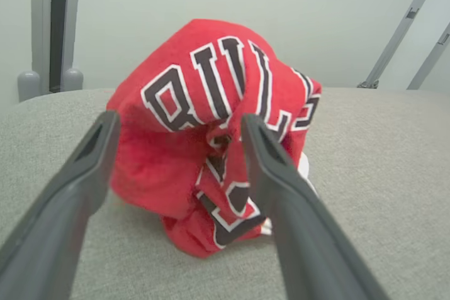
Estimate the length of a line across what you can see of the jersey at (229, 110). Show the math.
Actual span ≈ 11.8 cm
Edge pixels: (149, 210), (275, 54)
Span in pixels = √((275 − 149)² + (210 − 54)²) = 201 px
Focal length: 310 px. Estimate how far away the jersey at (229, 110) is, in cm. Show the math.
Depth = focal length × actual span ÷ span in pixels = 310 × 11.8 ÷ 201 = 18.2 cm
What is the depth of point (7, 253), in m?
0.058
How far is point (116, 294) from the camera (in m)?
0.181
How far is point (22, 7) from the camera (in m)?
0.531
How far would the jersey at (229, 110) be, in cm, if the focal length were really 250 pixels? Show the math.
Depth = focal length × actual span ÷ span in pixels = 250 × 11.8 ÷ 201 = 14.7 cm
